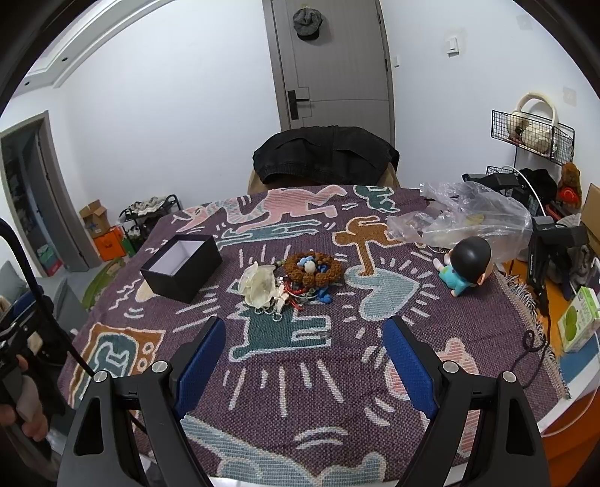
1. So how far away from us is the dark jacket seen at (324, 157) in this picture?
728 millimetres
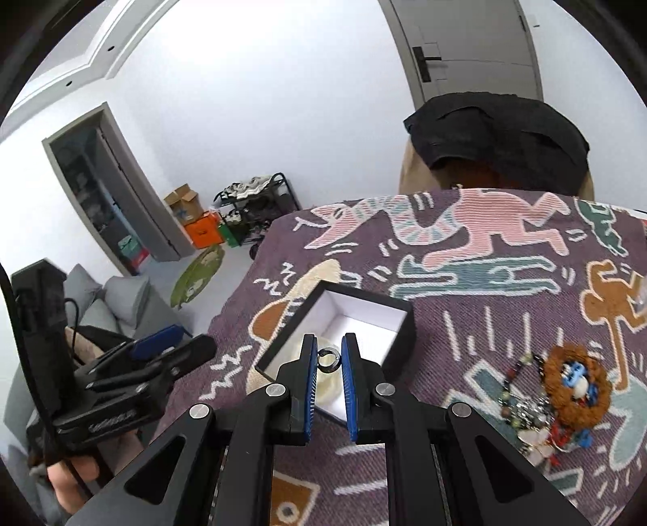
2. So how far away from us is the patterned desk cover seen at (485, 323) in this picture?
222 millimetres
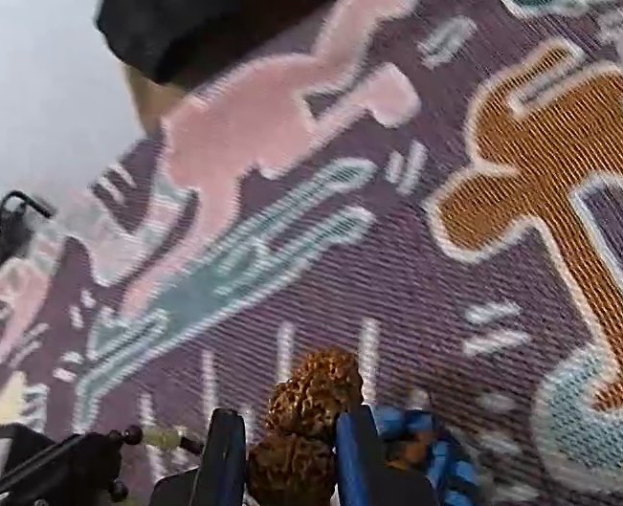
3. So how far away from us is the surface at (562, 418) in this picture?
177 millimetres
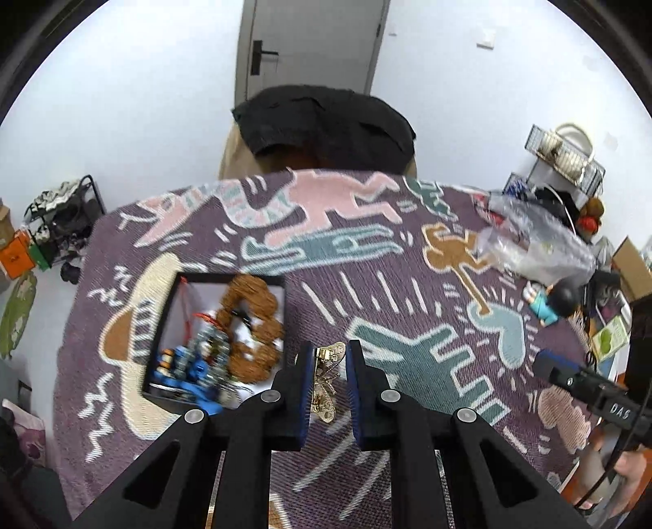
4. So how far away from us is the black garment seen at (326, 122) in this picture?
531 millimetres
